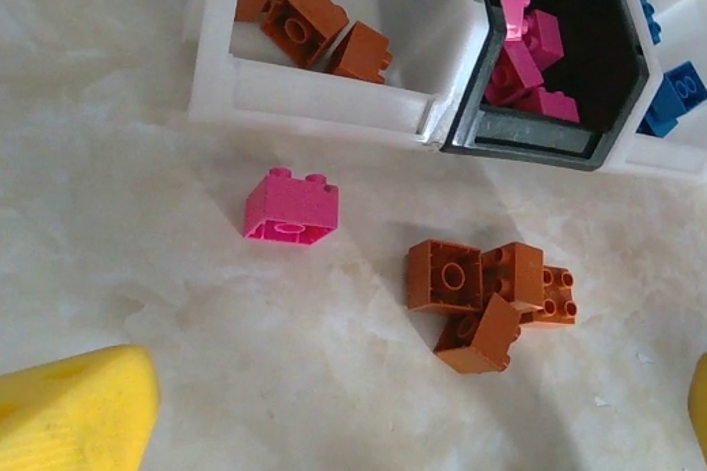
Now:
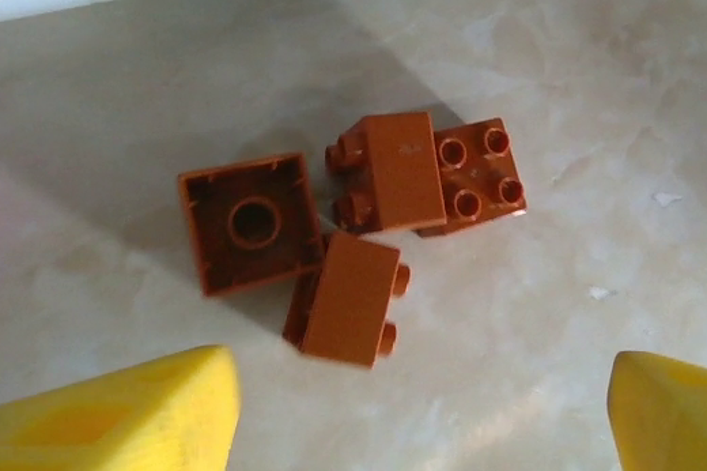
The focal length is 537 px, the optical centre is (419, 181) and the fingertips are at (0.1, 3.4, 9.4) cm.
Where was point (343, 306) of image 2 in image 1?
[492, 331]
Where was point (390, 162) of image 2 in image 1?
[523, 268]
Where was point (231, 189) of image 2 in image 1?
[446, 255]
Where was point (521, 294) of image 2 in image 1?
[556, 383]
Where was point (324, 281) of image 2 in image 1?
[485, 315]
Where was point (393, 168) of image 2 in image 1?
[524, 271]
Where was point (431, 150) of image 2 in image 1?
[541, 269]
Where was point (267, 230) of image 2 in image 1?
[458, 282]
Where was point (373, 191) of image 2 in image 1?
[513, 280]
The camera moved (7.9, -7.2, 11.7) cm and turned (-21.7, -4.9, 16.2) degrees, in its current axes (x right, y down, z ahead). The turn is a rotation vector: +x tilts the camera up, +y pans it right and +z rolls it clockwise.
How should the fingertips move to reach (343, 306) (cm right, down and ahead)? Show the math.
Match in image 1: (492, 331)
Lens distortion: small
Corrected for the turn = (492, 331) rotated by (21.7, 4.9, -16.2) degrees = (547, 94)
Shift in y = 94 − 306 = -212 px
Pixels from centre = 94 − 181 = -87 px
Depth = (focal length × move down − pixels from centre × move ahead) ÷ shift = (537 × (-7.2) − (-87) × 11.7) ÷ (-212) = (-3866.4 − (-1017.9)) ÷ (-212) = -2848.5 ÷ (-212) = 13.4 cm
Right of the camera = (x − centre x) × depth ÷ focal length = (343 − 419) × 13.4 ÷ 537 = -1.9 cm
Down from the camera = (y − centre y) × depth ÷ focal length = (306 − 181) × 13.4 ÷ 537 = 3.1 cm
From the fingertips = (right, down, depth) − fingertips = (-1.9, 3.1, 13.4) − (0.1, 3.4, 9.4) = (-2.0, -0.3, 4.0) cm
Between the fingers? no
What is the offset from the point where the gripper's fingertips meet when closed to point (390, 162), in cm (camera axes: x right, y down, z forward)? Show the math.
Match in image 1: (523, 268)
Lens distortion: small
Corrected for the turn = (523, 268) rotated by (21.7, 4.9, -16.2) degrees = (566, 23)
Shift in x = 566 − 390 = 176 px
Pixels from centre = 566 − 419 = 147 px
Depth = (focal length × move right − pixels from centre × move ahead) ÷ shift = (537 × 7.9 − 147 × 11.7) ÷ 176 = (4242.3 − 1719.9) ÷ 176 = 2522.4 ÷ 176 = 14.3 cm
Right of the camera = (x − centre x) × depth ÷ focal length = (390 − 419) × 14.3 ÷ 537 = -0.8 cm
Down from the camera = (y − centre y) × depth ÷ focal length = (162 − 181) × 14.3 ÷ 537 = -0.5 cm
From the fingertips = (right, down, depth) − fingertips = (-0.8, -0.5, 14.3) − (0.1, 3.4, 9.4) = (-0.9, -3.9, 4.9) cm
Between the fingers? no
